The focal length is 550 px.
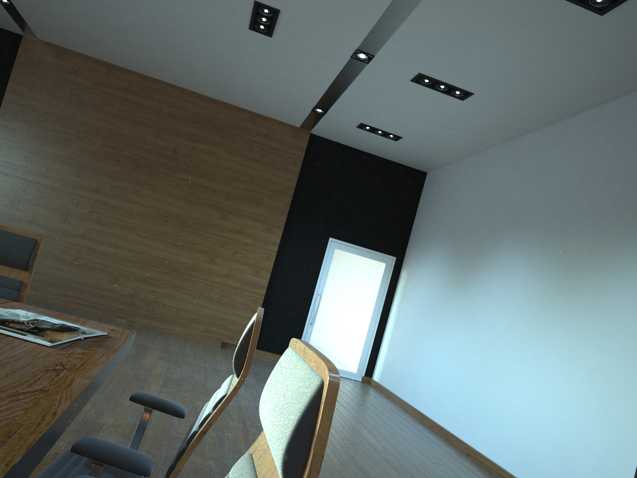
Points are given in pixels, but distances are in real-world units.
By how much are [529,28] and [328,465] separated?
3767mm

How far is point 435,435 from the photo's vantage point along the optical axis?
6.42 meters

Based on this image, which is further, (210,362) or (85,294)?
(85,294)

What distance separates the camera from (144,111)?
27.5ft

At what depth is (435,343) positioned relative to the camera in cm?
733

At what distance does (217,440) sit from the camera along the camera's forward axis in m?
4.01

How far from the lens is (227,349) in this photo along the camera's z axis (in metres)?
8.66

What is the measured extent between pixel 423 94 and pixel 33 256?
464 centimetres

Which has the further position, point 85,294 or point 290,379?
point 85,294

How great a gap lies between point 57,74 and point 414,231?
6.00 meters

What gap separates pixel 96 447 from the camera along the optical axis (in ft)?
4.75

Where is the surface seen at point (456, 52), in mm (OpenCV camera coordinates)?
(1282, -1962, 5105)

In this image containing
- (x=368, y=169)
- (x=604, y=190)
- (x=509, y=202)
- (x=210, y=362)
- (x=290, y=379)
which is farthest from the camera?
(x=368, y=169)

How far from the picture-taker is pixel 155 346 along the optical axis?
711cm

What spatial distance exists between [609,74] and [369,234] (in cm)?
490

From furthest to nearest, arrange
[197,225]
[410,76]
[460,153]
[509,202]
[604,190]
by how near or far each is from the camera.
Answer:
[197,225] > [460,153] > [509,202] > [410,76] > [604,190]

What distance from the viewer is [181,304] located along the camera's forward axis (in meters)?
8.50

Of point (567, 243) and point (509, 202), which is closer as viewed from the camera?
point (567, 243)

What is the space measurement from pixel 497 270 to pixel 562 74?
2.24 m

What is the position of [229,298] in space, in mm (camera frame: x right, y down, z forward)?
(-1392, 533, 8654)

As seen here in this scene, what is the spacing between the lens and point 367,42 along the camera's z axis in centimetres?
540

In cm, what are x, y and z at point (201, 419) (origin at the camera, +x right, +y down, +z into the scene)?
(-35, 47, 165)

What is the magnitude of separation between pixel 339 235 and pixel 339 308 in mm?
1207
